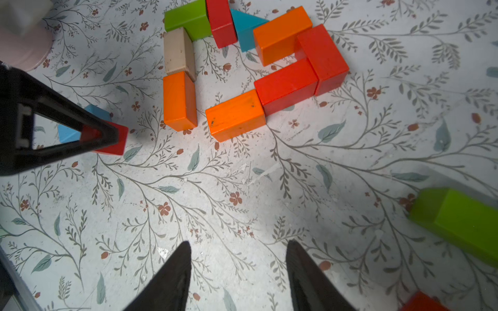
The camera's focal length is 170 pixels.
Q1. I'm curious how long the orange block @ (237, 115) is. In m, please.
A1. 0.059m

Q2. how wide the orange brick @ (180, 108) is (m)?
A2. 0.037m

